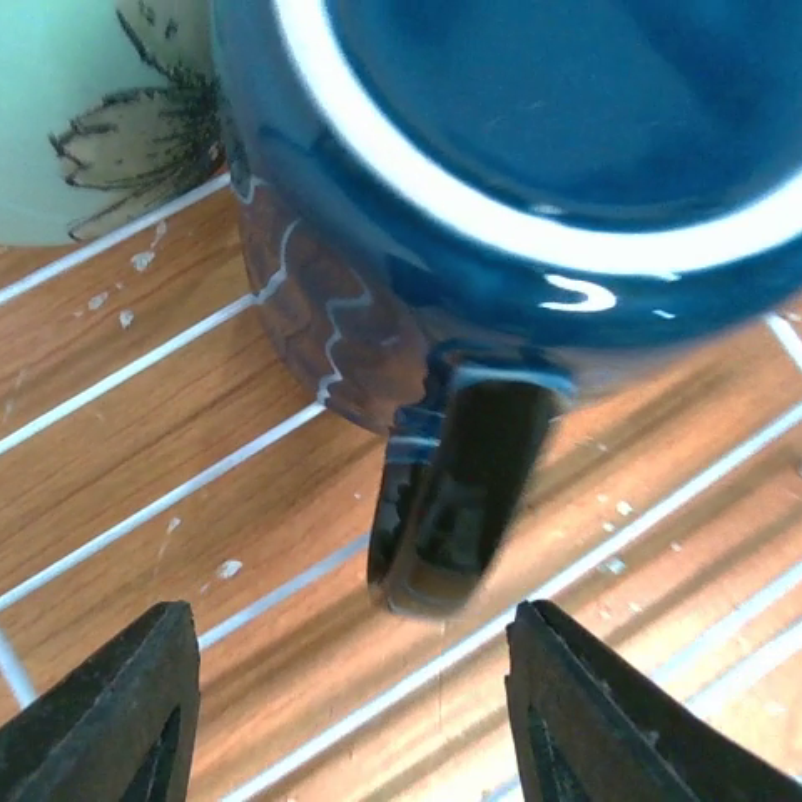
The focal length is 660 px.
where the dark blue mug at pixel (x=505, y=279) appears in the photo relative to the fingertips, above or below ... above
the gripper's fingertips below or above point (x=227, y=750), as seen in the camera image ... above
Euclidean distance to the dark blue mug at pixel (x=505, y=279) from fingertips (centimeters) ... 5.8
